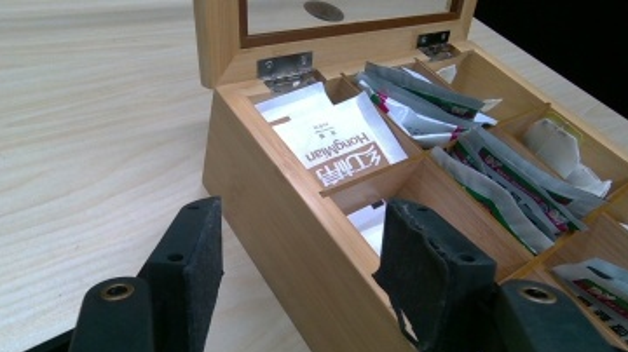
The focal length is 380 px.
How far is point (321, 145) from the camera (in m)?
0.194
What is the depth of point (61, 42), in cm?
30.4
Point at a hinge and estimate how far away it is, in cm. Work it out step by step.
Location: (283, 72)
Edges: (283, 55), (289, 91)
Size in pixels = √((289 − 283)² + (91 − 55)²) = 36 px
True size ≈ 2.1 cm
Distance from the camera = focal length × true size ÷ size in pixels = 380 × 2.1 ÷ 36 = 22.2 cm
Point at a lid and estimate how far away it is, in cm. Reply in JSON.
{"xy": [250, 30], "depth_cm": 19.7}
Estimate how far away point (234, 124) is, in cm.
18.6
